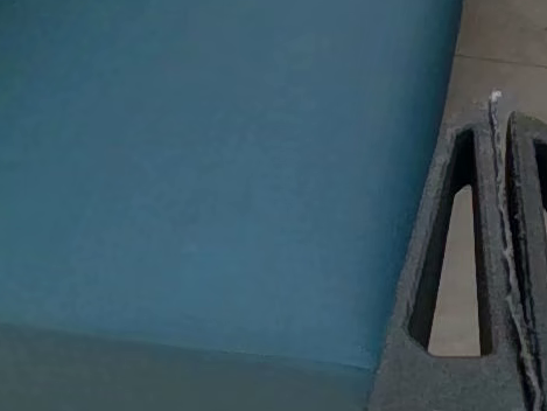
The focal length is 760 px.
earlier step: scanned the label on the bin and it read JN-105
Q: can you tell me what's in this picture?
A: a big, smooth blue-teal surface fills most of the view, with dark grey slotted gripper parts at the right and a bit of brownish floor or surface behind them.
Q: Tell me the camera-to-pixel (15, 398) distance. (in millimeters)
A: 731 mm
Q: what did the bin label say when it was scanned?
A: JN-105
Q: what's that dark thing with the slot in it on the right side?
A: looks like a gripper finger
